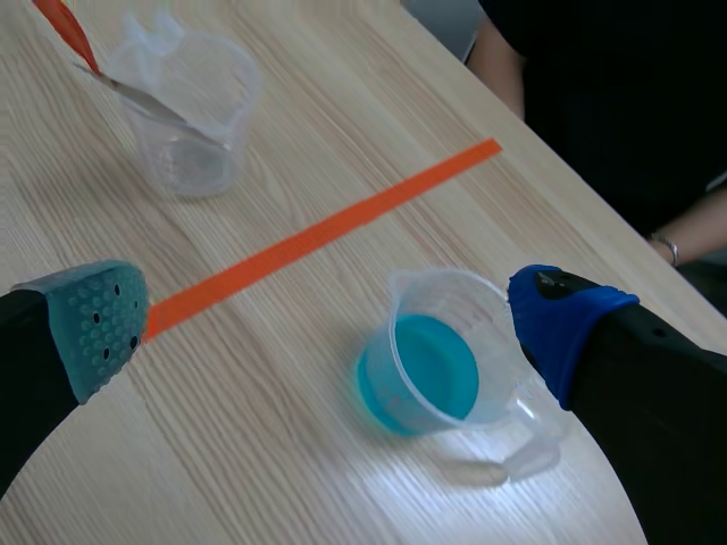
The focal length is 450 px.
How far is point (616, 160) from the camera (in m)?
0.604
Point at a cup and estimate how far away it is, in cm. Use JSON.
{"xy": [195, 73], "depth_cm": 32.8}
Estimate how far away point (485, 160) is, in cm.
46.7
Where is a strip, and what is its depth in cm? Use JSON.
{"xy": [223, 284], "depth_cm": 31.6}
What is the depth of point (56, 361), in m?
0.082
